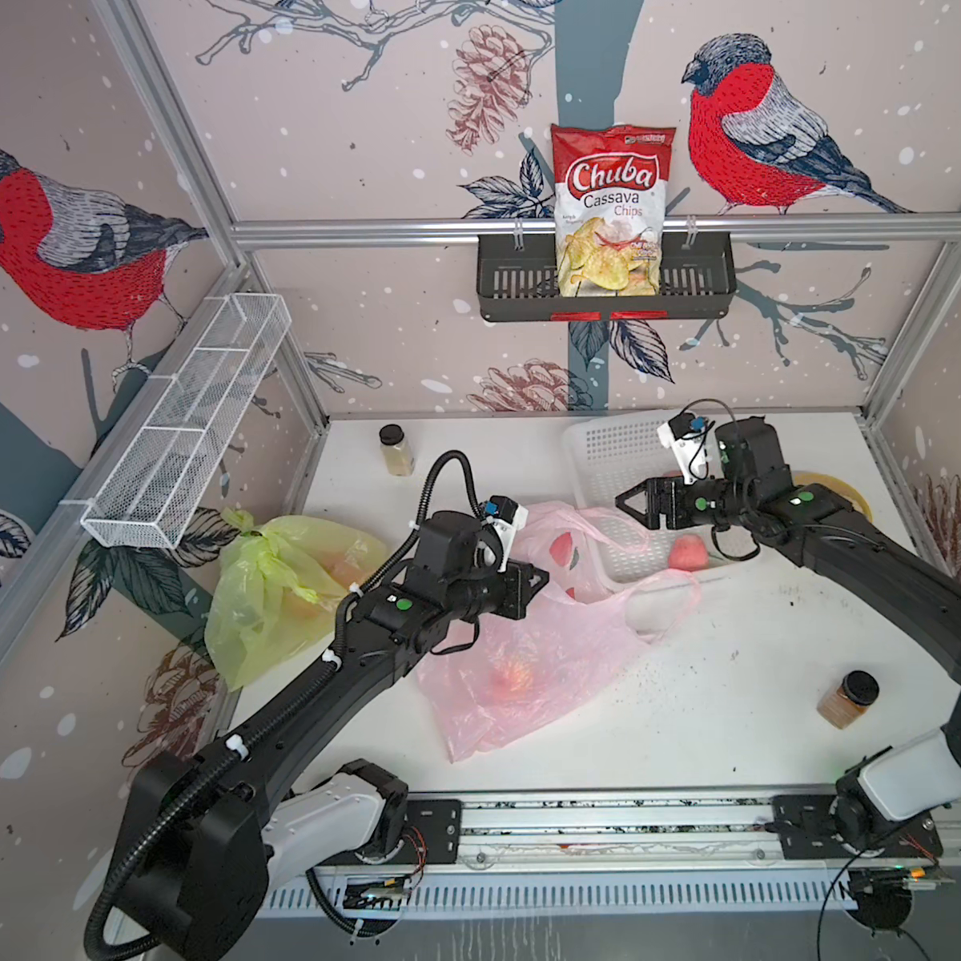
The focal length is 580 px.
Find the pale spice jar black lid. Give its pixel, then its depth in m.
(392, 435), 1.068 m
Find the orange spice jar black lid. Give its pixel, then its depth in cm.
(861, 689), 75.7 cm
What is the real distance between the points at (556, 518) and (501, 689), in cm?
25.2
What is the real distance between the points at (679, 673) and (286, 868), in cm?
56.2
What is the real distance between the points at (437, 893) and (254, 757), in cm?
41.7
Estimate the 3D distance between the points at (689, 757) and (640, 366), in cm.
73.2
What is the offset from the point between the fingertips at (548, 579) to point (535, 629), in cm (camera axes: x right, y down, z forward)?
-1.9, 7.6, 2.0
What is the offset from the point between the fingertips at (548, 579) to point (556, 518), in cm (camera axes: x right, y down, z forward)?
1.1, -7.8, 6.5
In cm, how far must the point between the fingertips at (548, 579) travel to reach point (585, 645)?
11.2
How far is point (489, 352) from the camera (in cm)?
118.2
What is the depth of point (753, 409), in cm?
125.2
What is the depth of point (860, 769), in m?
0.667
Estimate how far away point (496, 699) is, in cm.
81.4
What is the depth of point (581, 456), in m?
1.098
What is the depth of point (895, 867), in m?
0.737
